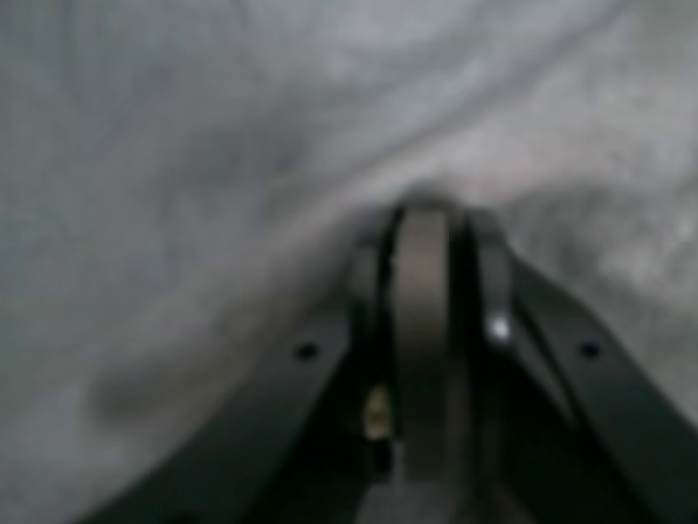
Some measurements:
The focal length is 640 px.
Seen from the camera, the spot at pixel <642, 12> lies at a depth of 4.5 inches.
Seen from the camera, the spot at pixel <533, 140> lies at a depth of 4.7 inches.
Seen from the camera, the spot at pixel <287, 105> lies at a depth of 5.3 inches.
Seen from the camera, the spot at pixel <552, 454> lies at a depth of 3.0 inches.
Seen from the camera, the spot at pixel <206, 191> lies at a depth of 5.4 inches.
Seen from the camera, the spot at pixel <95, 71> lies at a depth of 5.8 inches.
